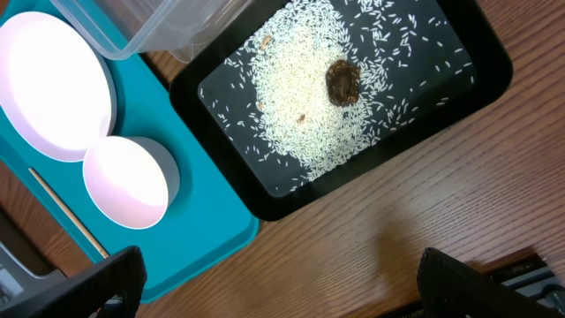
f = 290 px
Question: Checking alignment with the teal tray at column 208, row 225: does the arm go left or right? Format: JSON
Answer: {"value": "left"}

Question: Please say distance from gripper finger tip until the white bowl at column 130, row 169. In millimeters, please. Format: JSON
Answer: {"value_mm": 351}

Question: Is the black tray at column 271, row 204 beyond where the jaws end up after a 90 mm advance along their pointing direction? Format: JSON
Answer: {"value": true}

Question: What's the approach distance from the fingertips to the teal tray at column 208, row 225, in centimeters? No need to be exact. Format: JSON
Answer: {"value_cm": 25}

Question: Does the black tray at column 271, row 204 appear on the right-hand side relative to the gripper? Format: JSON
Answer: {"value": false}

